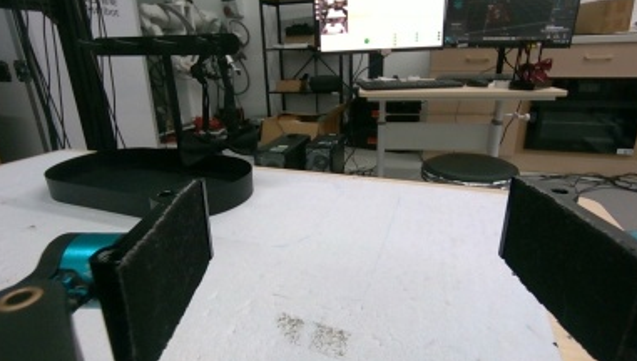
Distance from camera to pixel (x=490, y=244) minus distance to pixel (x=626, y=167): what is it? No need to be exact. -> -1.9 m
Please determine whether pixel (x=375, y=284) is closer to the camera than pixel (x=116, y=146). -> yep
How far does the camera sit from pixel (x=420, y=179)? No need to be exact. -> 2.4 m
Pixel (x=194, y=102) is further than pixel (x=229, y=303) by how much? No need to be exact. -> 3.1 m
